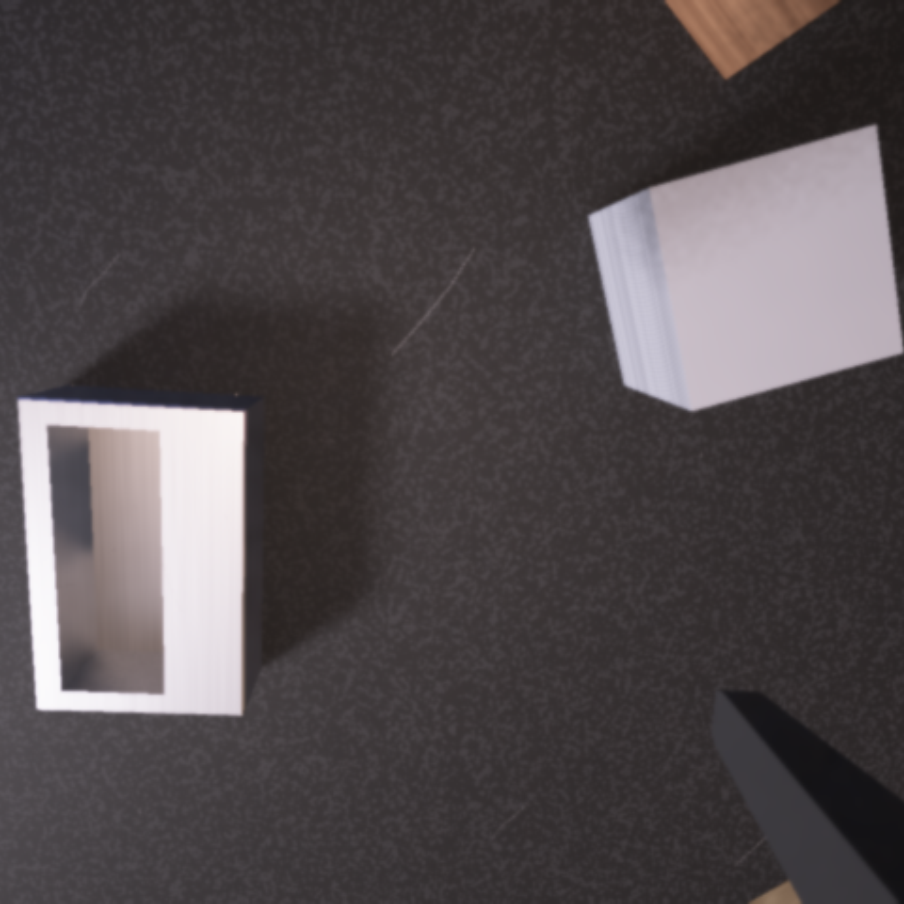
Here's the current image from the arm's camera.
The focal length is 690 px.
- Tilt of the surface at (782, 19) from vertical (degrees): 0 deg
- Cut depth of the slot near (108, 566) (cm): 2.0 centimeters
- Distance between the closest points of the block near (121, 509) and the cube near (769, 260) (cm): 8.7 centimeters
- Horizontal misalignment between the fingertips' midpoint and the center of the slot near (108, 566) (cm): 6.0 centimeters
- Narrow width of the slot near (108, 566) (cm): 2.4 centimeters
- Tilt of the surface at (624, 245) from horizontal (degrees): 90 deg
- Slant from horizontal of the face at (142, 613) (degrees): 0 deg
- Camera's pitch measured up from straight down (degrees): 13 deg
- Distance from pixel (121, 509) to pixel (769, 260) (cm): 15.5 centimeters
